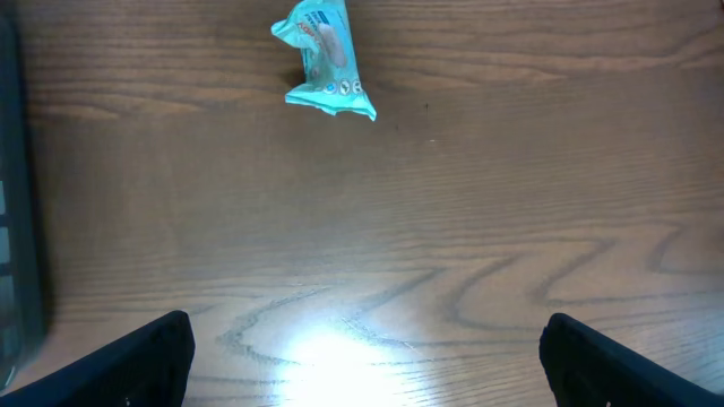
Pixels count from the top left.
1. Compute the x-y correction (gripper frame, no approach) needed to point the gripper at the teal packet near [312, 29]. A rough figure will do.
left: 45 mm / up: 69 mm
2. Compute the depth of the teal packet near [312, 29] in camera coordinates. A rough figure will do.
316 mm
